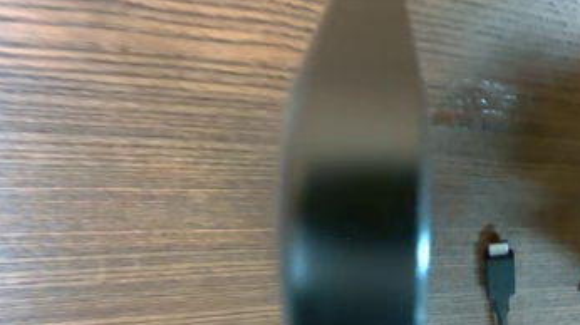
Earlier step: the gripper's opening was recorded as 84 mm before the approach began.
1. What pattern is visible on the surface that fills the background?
The surface shows a streaked grain pattern of light and dark brown lines.
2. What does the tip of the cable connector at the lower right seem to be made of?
The tip of the connector seems to be made of metal.
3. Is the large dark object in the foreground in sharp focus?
No, the large dark object in the foreground appears blurred.
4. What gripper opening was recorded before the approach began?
84 mm
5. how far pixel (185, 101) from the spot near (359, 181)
12 centimetres
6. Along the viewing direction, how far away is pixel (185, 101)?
16 centimetres
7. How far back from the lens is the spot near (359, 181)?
5 centimetres
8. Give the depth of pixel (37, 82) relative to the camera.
15 centimetres
